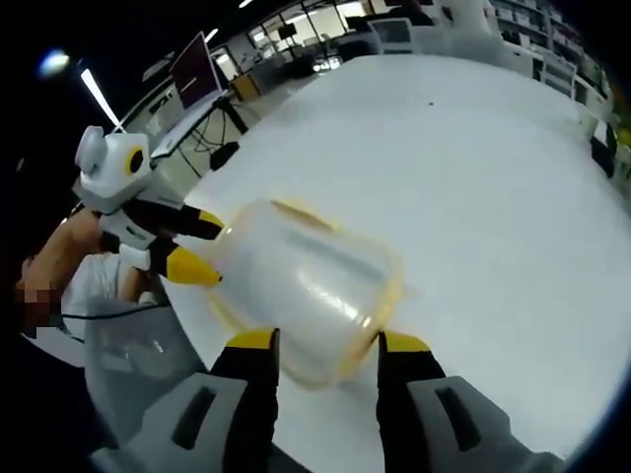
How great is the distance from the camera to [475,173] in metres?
0.207

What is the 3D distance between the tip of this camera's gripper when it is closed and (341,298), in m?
0.059

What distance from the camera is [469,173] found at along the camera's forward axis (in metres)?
0.211

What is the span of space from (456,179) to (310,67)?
4982mm

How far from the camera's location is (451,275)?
167mm

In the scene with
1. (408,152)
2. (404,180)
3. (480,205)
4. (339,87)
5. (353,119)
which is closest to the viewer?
(480,205)

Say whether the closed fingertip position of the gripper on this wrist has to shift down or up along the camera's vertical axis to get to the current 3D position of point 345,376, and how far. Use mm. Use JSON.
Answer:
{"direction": "down", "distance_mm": 67}

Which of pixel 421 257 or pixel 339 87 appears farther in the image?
pixel 339 87

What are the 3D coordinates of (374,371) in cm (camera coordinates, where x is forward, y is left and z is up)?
(15.1, -4.3, -11.4)

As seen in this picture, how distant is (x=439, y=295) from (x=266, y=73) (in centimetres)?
511.7

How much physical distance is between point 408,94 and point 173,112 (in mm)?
5819

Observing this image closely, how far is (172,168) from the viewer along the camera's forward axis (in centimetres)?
176.7

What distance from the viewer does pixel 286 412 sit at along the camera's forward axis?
15.1cm

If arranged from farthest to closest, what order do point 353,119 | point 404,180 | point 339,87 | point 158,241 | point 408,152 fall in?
1. point 339,87
2. point 353,119
3. point 408,152
4. point 404,180
5. point 158,241

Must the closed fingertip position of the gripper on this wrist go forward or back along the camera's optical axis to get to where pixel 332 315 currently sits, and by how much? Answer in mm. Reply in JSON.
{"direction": "forward", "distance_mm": 51}

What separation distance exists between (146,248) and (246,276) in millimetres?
132

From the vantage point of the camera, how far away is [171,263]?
13.2 cm

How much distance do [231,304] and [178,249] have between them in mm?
118

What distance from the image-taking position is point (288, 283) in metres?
0.210

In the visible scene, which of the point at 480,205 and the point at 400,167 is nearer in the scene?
the point at 480,205

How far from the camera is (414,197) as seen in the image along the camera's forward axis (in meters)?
0.224

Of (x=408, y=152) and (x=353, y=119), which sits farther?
(x=353, y=119)

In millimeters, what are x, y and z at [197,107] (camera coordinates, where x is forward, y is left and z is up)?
(506, 428, 447)

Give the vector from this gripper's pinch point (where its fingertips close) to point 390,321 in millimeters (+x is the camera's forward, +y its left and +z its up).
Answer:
(42, -49, -18)

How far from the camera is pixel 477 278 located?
15.5 centimetres

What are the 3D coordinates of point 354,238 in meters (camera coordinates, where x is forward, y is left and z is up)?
(0.222, -0.033, 0.001)

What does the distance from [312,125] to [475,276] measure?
410 millimetres
